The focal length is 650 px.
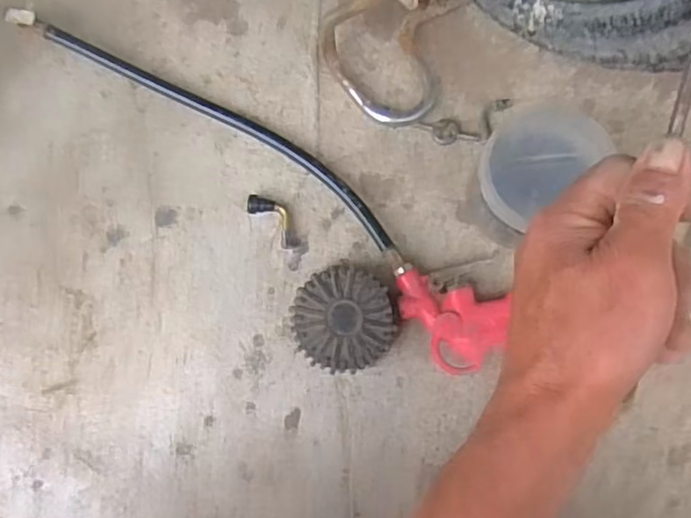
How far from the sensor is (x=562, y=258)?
289 mm

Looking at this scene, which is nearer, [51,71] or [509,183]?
[509,183]

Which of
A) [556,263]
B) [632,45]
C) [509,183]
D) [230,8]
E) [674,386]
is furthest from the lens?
[230,8]

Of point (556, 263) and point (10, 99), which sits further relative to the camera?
point (10, 99)

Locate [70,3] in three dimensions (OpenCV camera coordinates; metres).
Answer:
(-0.222, -0.205, 0.511)

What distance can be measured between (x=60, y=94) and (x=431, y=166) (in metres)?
0.291

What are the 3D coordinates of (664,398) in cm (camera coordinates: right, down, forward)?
(21.6, 9.5, 46.3)

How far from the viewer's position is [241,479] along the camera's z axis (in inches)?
17.88

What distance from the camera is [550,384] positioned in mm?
277

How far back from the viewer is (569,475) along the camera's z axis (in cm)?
27.2

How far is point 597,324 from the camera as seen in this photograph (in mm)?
271

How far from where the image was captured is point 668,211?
0.283 m

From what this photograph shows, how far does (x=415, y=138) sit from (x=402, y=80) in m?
0.048

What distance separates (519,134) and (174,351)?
0.908ft

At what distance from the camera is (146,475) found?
453 mm

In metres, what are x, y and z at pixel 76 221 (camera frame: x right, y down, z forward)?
(-0.202, -0.028, 0.477)

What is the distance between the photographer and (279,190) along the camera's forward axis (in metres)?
0.482

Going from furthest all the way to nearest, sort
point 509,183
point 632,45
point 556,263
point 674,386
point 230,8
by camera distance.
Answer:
1. point 230,8
2. point 674,386
3. point 509,183
4. point 632,45
5. point 556,263

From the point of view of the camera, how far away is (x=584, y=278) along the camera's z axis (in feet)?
0.910

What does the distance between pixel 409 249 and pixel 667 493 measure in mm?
236

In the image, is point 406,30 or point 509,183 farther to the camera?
point 406,30

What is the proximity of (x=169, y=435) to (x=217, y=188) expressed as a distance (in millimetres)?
182

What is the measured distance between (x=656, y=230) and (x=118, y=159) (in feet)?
1.209
